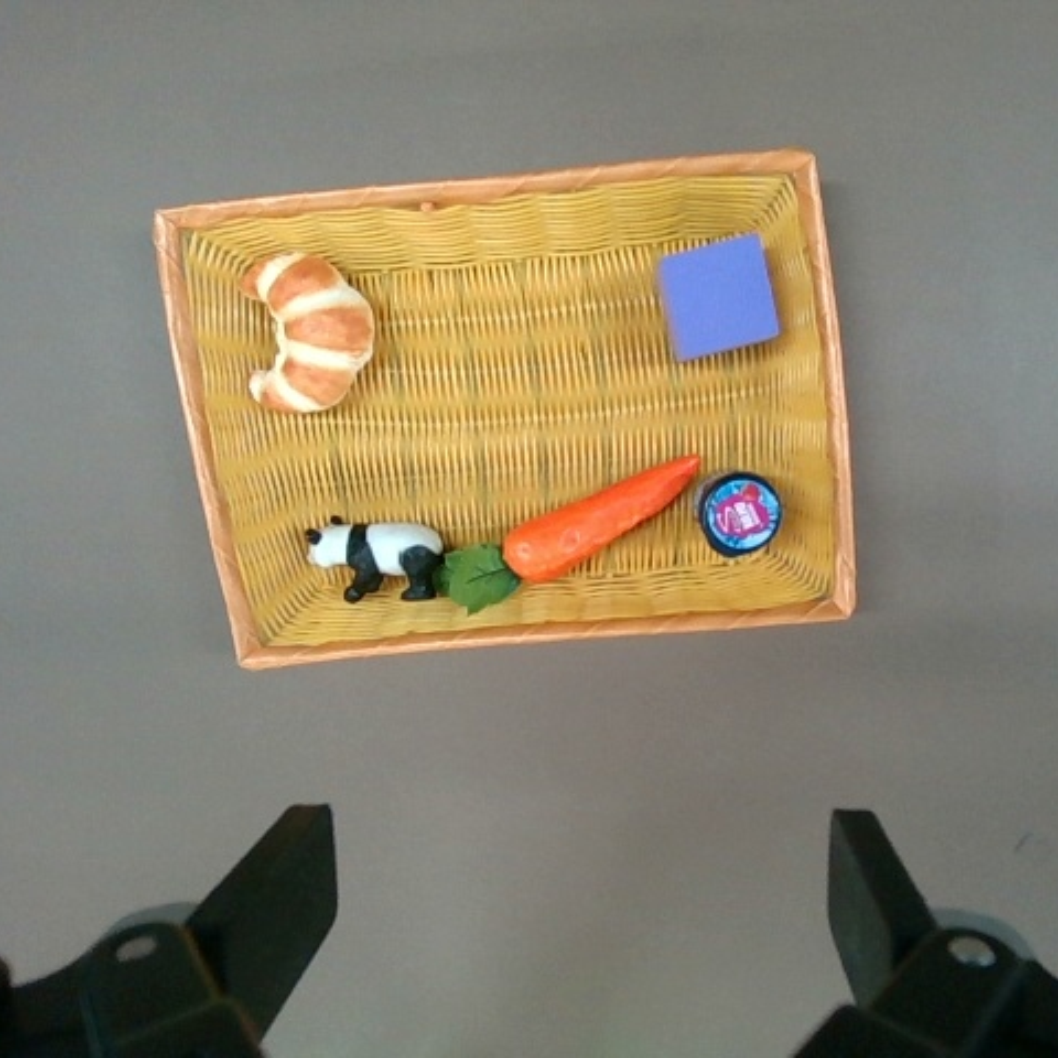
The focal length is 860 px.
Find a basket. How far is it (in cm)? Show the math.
Pixel: (523, 384)
Opposite edges: (191, 440), (843, 380)
Size in the image = sqrt((843 - 191)^2 + (440 - 380)^2) = 655 px
Physical size: about 39.7 cm
Depth = focal length * physical size / size in the image = 860 * 39.7 / 655 = 52.1 cm
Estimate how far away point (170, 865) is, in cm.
62.0
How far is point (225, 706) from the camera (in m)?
0.604
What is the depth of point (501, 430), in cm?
57.4
